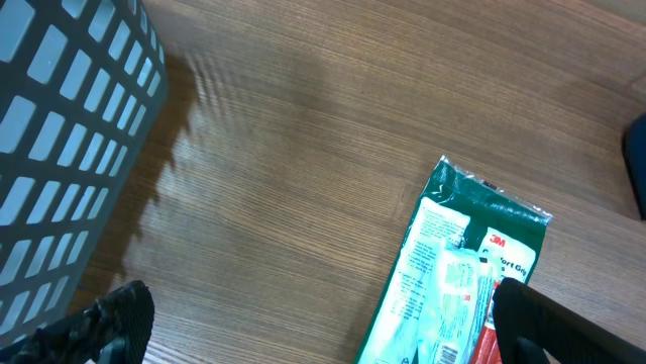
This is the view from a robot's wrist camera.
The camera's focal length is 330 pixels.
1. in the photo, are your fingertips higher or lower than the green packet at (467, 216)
lower
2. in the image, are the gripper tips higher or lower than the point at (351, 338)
higher
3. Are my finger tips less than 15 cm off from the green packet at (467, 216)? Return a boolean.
false
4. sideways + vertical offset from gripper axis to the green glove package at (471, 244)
right 14.4 cm; down 12.1 cm
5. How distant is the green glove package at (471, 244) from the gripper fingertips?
around 26.5 cm
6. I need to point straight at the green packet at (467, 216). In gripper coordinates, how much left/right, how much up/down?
right 14.3 cm; down 10.0 cm
